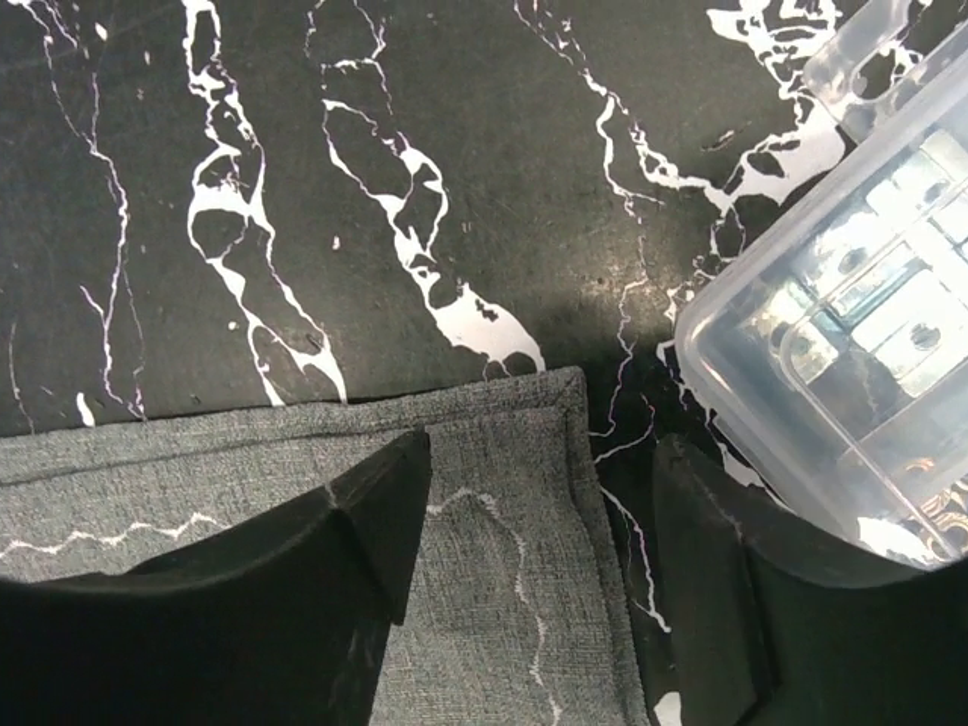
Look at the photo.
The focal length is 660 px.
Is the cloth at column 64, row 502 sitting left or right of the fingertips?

left

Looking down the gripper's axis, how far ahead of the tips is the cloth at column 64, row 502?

about 0.015 m

